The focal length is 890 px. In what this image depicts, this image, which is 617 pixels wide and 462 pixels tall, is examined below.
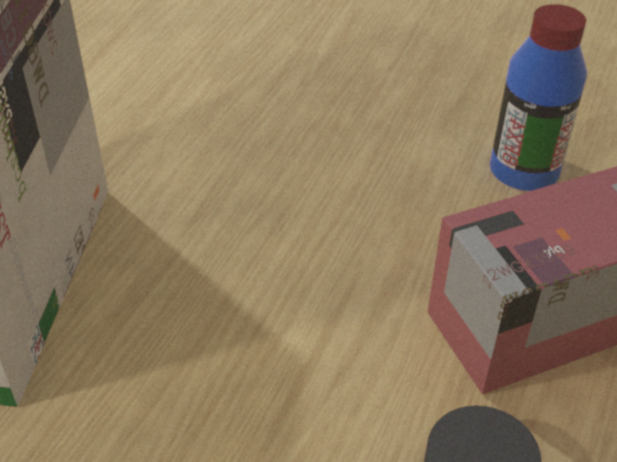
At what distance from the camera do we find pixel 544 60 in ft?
1.68

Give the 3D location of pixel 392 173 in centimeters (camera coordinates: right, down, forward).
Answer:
(5.5, -3.8, 58.2)

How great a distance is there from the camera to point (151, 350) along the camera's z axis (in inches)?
18.74

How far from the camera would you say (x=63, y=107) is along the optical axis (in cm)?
47.5

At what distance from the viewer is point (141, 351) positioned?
476 mm

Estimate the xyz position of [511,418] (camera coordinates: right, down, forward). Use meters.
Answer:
(0.097, 0.090, 0.421)

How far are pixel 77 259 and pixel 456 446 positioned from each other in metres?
0.24

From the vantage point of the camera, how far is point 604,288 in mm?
433

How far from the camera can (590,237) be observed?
434 millimetres

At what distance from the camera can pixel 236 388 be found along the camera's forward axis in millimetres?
459

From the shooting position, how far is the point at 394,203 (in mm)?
562

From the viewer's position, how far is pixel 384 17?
2.367 ft

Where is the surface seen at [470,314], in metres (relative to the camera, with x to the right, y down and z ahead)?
(0.081, 0.042, 0.444)
